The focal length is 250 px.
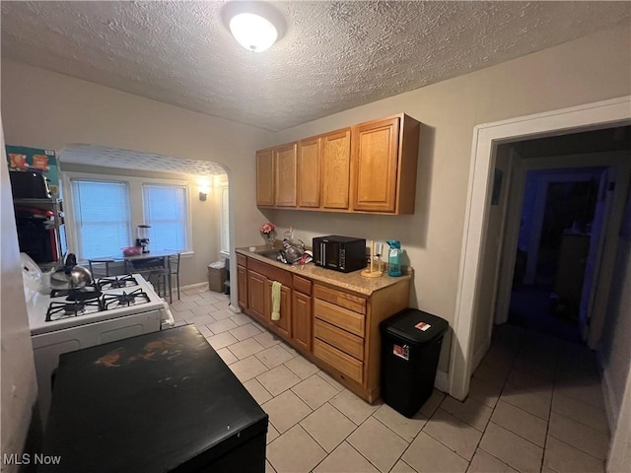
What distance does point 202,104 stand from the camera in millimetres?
2588

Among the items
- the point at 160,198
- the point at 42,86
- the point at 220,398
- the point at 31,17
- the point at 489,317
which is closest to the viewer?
the point at 220,398

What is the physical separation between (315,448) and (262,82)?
8.92 ft

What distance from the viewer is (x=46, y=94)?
1992 millimetres

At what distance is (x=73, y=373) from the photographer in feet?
3.35

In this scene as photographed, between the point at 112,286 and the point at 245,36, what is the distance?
6.85ft

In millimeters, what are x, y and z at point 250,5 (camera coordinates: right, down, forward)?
(-319, -1144, 1236)

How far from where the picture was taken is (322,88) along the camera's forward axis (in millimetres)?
2143

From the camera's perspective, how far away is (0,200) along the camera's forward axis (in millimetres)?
810

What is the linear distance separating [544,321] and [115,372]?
184 inches

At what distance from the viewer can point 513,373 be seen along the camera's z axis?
2350 millimetres

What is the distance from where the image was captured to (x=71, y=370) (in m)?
1.05

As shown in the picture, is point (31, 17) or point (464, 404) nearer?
point (31, 17)

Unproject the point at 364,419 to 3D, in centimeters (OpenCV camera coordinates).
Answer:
(36, 136, 186)

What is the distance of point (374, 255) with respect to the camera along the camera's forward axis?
2373mm

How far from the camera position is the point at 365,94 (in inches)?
88.7

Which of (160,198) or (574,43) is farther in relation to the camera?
(160,198)

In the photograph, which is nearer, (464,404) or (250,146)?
(464,404)

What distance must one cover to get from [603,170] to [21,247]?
6103 millimetres

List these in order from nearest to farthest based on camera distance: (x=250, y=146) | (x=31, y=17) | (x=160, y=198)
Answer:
(x=31, y=17) → (x=250, y=146) → (x=160, y=198)

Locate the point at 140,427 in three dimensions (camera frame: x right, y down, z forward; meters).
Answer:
(-0.55, 0.60, 0.78)

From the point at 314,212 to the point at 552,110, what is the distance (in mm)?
2233

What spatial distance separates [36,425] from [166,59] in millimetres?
2148
